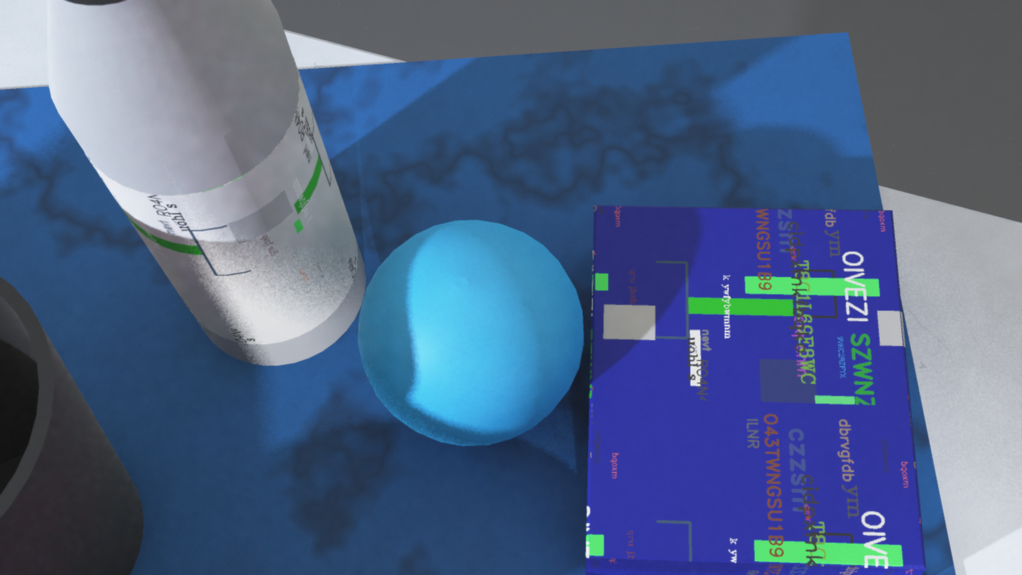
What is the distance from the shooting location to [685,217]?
33.2 cm

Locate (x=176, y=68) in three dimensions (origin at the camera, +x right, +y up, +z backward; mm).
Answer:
(-63, 41, -239)

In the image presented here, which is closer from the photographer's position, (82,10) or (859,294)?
(82,10)

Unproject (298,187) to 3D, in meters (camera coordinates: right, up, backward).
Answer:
(-0.048, 0.023, -0.286)

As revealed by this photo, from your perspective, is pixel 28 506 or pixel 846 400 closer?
pixel 28 506

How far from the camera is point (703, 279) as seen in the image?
32.4cm

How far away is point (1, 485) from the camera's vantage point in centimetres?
33.4

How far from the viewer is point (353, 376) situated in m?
0.346

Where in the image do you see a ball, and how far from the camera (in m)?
[471,333], 0.291 m

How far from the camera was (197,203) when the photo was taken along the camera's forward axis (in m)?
0.268

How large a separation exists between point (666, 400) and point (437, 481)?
66mm

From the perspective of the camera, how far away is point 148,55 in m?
0.235

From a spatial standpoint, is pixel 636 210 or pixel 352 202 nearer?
pixel 636 210

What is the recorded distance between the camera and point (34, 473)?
0.799 feet

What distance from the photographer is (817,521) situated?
295 mm

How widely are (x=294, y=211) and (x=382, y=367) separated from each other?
0.140 ft

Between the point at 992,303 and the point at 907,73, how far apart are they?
1.093m

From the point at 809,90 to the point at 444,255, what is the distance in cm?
14.2
